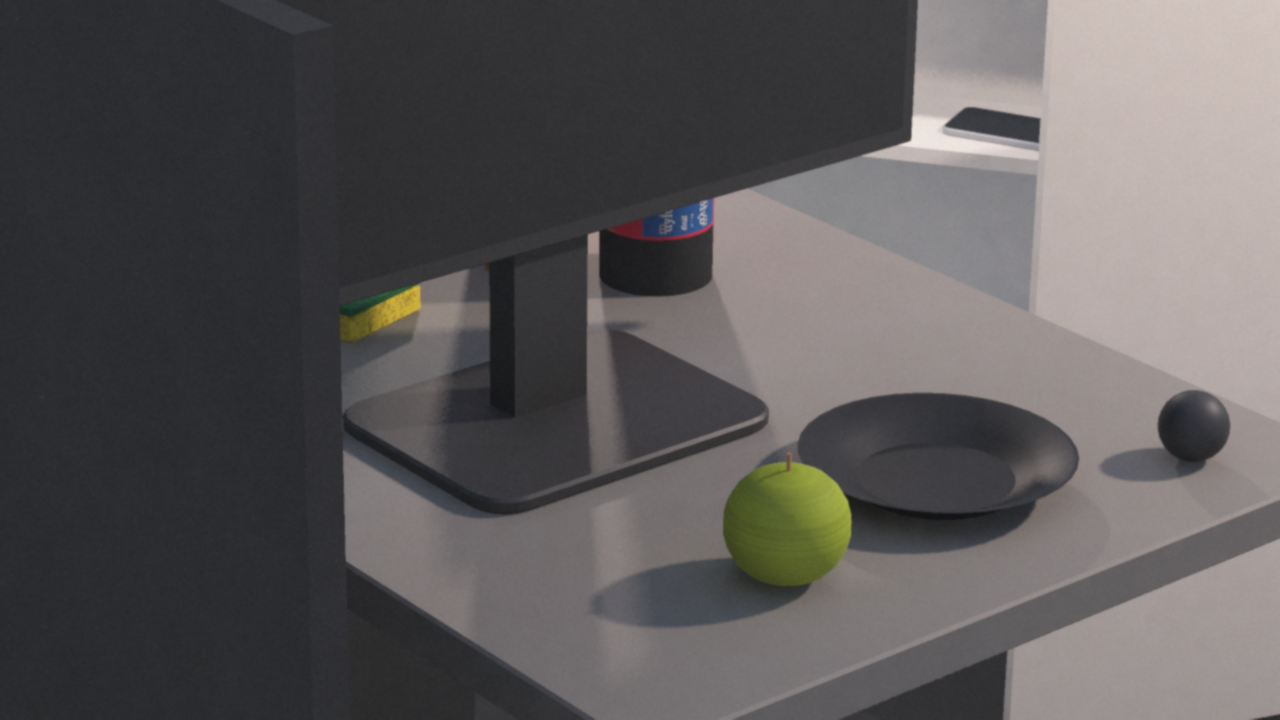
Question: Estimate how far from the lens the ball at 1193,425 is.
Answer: Looks like 2.05 m.

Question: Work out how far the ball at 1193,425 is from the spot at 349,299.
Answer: Around 0.50 m.

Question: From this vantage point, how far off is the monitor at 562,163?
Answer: The monitor at 562,163 sits about 2.04 m away.

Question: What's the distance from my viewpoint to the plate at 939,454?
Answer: Roughly 2.07 m from the viewpoint.

